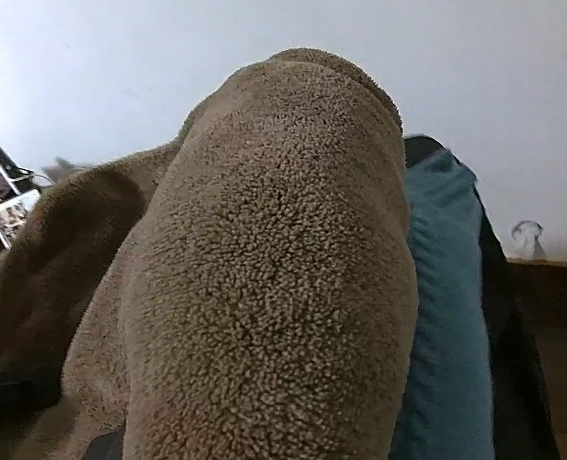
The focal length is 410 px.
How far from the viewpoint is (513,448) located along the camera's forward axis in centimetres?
19.7

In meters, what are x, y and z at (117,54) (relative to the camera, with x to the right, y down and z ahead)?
(-0.376, -0.431, 0.847)

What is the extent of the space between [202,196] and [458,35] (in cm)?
74.1

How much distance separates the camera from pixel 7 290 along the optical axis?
0.17 m

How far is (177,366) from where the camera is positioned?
0.235ft

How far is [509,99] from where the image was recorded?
27.45 inches

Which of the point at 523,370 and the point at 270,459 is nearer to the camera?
the point at 270,459

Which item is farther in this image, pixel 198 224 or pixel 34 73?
pixel 34 73

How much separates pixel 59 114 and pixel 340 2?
2.735 feet

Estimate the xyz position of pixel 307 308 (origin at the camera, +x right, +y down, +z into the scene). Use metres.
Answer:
(0.005, 0.015, 0.077)

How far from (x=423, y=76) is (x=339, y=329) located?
0.78m

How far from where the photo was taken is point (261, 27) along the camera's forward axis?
74.1 cm

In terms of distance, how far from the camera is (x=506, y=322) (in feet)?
0.77

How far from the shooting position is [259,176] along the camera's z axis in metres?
0.10

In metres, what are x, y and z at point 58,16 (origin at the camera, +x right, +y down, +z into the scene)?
(-0.512, -0.544, 0.774)

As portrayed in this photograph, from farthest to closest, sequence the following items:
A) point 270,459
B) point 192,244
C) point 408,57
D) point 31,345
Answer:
point 408,57
point 31,345
point 192,244
point 270,459

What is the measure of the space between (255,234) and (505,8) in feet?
2.47

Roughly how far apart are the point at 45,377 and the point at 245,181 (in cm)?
14.8

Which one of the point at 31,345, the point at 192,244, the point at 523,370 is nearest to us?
the point at 192,244

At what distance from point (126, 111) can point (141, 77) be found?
0.404ft

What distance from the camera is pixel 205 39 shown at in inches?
30.88

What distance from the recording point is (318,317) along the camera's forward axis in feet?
0.25

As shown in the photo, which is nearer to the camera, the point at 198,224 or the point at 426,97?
the point at 198,224
